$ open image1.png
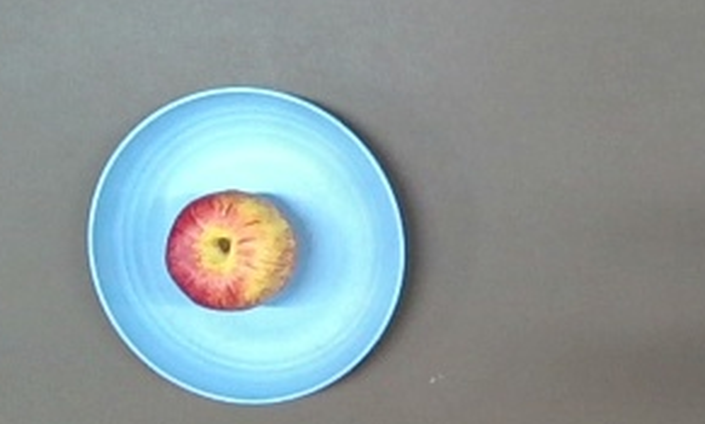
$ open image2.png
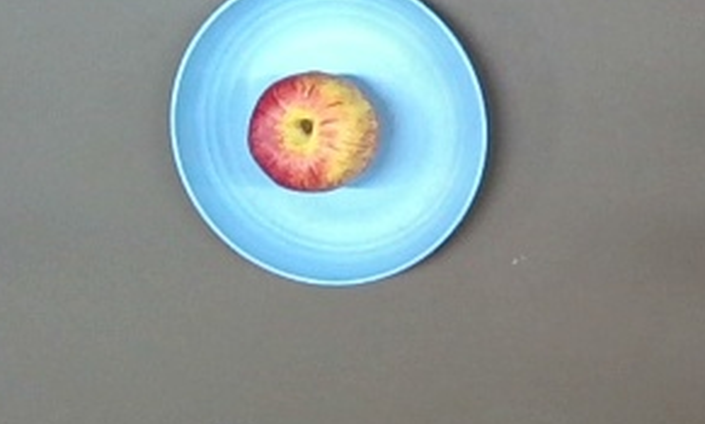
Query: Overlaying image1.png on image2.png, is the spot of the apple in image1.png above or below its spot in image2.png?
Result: below
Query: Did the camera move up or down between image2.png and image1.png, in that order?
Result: up
